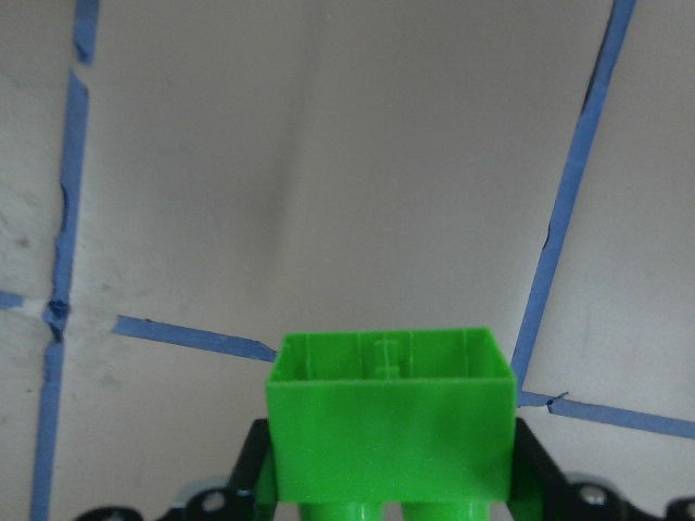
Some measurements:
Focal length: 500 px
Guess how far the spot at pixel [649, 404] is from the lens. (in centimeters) 27.8 cm.
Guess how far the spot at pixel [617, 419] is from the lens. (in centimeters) 27.8 cm.
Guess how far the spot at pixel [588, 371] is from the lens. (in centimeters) 27.2 cm.
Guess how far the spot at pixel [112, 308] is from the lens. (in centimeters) 25.3 cm.
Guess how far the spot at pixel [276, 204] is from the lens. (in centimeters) 24.6 cm.
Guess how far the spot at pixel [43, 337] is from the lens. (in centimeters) 25.5 cm.
